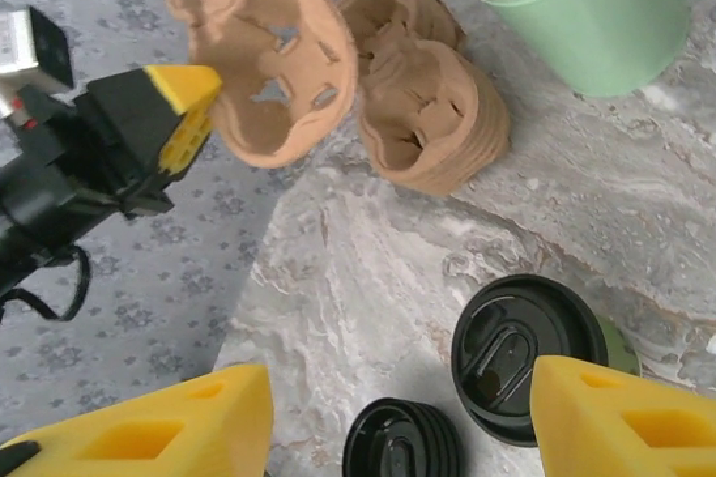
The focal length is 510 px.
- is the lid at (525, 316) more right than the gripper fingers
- Yes.
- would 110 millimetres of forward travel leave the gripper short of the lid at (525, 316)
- Yes.
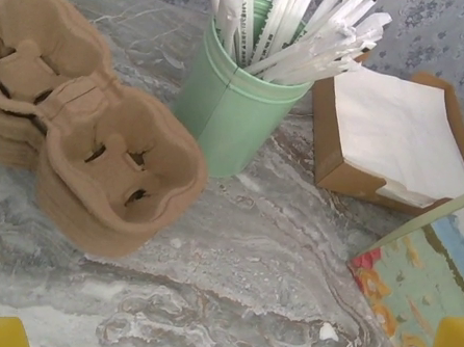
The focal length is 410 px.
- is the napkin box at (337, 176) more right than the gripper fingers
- Yes.
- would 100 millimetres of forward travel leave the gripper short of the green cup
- Yes.
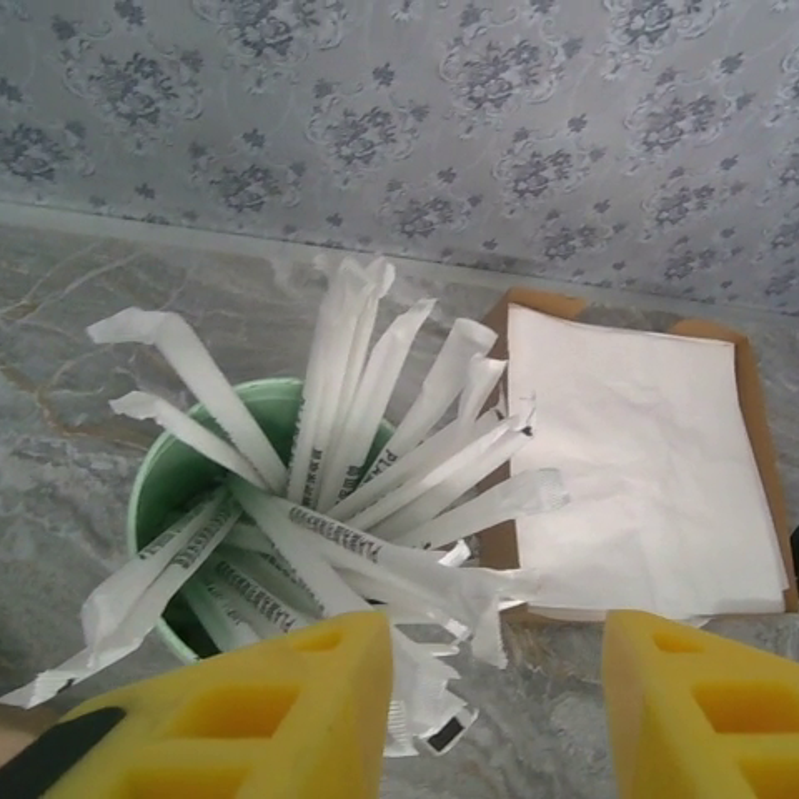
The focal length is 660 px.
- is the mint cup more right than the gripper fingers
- No.
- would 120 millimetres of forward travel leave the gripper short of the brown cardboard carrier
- Yes.
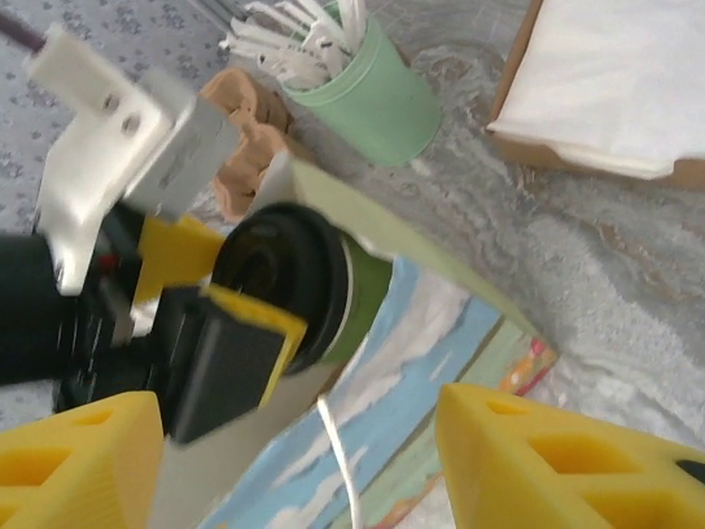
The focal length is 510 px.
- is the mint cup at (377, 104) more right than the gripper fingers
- Yes.
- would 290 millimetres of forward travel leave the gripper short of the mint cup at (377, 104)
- Yes.
